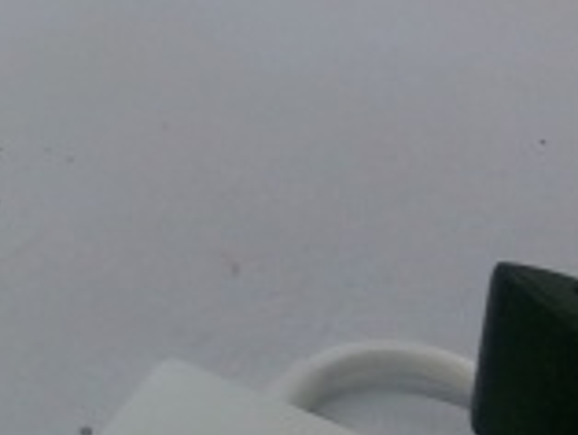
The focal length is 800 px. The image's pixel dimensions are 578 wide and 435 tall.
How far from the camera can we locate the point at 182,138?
10.61 inches

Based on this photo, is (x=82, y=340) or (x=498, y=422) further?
(x=82, y=340)

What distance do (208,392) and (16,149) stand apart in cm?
14.7

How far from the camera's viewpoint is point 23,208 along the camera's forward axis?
24.0cm

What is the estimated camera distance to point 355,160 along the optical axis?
25.8cm

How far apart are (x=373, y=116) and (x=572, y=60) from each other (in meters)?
0.075

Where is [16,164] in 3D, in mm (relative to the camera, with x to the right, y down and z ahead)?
(-92, -18, 259)

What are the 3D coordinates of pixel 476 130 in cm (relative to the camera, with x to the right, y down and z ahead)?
(5.6, -2.7, 27.0)

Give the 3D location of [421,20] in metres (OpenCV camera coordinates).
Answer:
(0.049, -0.076, 0.332)

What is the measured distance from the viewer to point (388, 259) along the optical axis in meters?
0.222

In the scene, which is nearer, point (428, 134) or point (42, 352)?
point (42, 352)

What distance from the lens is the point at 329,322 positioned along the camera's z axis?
8.00 inches

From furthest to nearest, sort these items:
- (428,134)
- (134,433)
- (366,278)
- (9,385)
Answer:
(428,134) → (366,278) → (9,385) → (134,433)

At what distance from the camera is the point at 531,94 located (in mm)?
286

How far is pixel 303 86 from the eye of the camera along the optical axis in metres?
0.294

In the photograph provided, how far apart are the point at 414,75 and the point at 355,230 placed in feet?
0.290

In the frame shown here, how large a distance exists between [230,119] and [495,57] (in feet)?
0.322

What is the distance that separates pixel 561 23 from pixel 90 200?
0.623 ft

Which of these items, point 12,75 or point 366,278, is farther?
point 12,75

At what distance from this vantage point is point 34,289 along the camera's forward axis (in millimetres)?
211

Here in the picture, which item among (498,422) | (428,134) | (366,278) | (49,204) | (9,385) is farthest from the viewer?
(428,134)

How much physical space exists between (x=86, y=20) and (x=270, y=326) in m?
0.201

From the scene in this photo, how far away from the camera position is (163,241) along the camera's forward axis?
0.227 m
